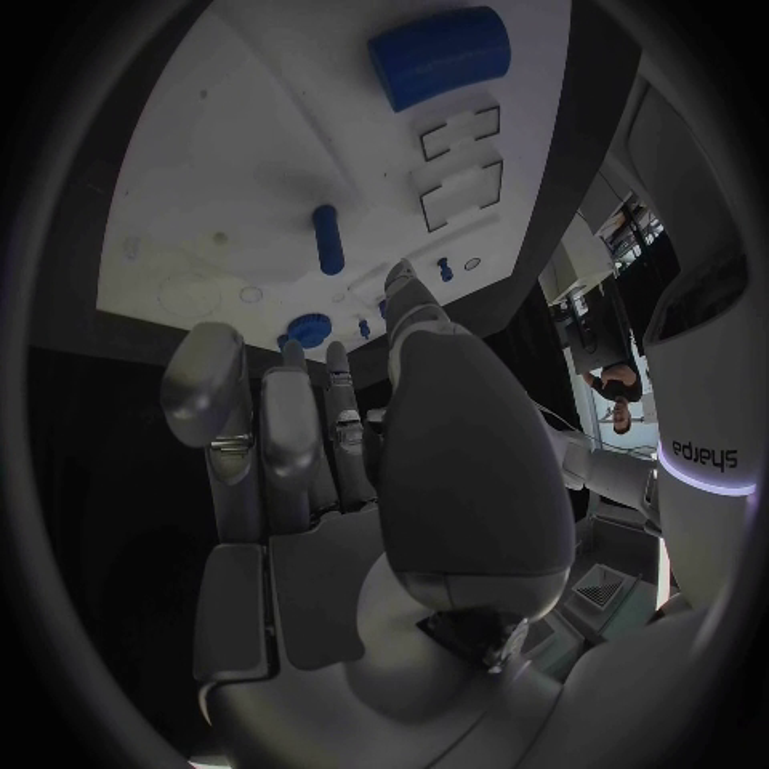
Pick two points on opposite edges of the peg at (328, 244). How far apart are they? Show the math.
True size: about 4.2 cm
Opposite edges: (322, 206), (334, 274)
Apparent size = sqrt((334 - 322)^2 + (274 - 206)^2) = 69 px
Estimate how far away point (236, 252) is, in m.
0.126
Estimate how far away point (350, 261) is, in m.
0.195
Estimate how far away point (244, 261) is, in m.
0.138
